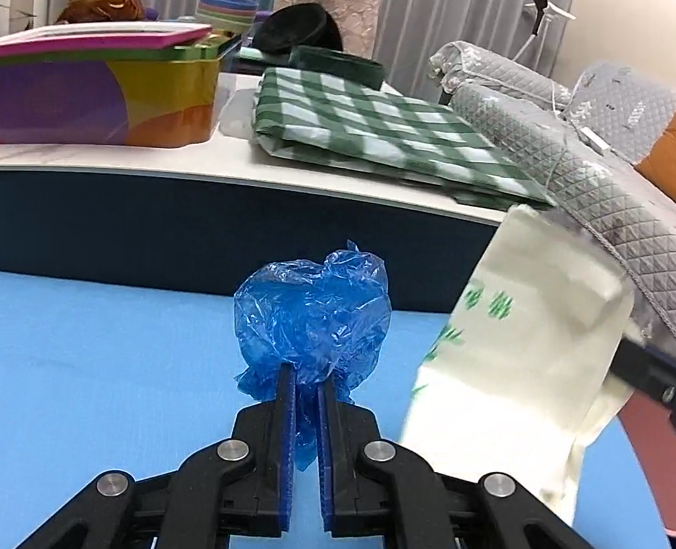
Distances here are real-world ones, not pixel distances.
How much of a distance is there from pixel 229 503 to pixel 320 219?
217 mm

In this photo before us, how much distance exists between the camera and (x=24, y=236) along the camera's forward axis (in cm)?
22.7

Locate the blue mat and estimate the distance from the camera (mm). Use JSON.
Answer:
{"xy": [23, 372], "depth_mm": 184}

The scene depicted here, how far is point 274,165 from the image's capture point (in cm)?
26.0

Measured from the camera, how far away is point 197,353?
9.54 inches

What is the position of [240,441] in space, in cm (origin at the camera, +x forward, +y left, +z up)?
(7.3, 2.0, -3.5)

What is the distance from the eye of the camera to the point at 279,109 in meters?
0.285

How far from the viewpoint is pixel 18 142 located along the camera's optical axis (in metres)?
0.215

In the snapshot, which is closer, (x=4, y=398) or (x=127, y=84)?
(x=4, y=398)

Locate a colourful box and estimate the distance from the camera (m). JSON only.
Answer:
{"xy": [86, 93], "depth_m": 0.208}

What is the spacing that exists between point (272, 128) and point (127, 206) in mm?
112

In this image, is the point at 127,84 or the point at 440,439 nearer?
the point at 440,439

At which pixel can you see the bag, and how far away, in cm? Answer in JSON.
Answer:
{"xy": [516, 346], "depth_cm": 15.1}

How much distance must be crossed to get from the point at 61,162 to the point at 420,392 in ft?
0.846

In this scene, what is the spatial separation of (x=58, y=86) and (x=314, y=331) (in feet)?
0.840

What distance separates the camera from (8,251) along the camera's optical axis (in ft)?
0.758

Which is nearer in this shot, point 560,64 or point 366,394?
point 366,394

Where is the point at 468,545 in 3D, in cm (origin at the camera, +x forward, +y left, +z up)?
(5.9, -2.7, -5.3)

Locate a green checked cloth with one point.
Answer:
[369,131]

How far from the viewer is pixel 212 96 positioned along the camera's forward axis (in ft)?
0.846

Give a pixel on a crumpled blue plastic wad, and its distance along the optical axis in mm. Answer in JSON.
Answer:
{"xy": [313, 312], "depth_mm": 116}

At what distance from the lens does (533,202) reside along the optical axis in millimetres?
300
